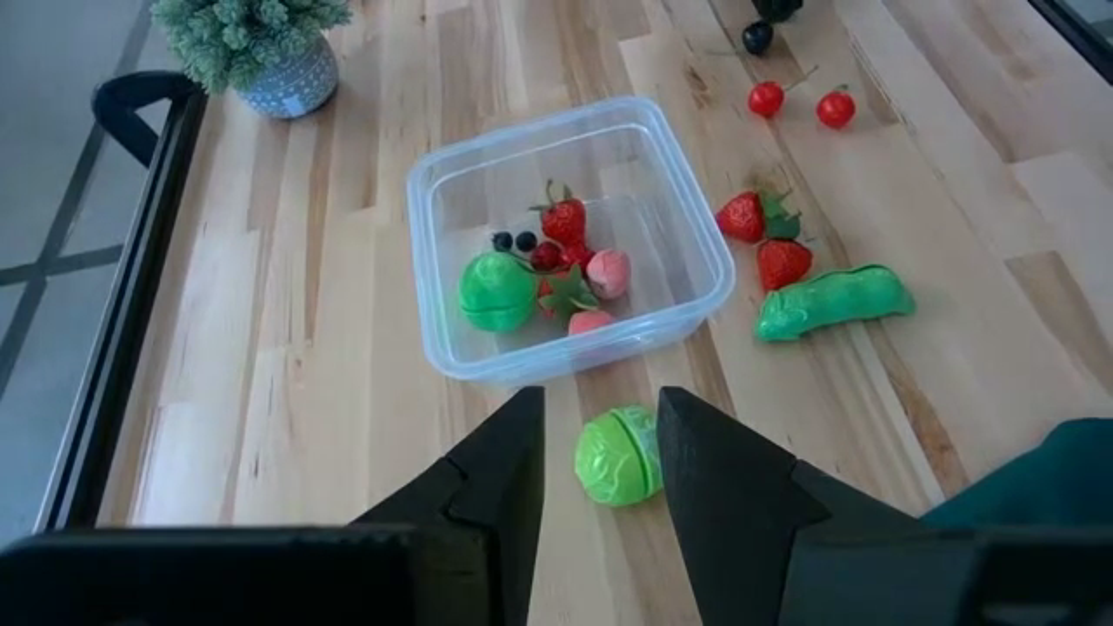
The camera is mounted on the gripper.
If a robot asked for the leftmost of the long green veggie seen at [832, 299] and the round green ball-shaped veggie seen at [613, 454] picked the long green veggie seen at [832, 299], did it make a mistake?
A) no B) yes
B
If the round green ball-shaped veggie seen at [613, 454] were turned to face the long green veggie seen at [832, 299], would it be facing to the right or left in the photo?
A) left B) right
B
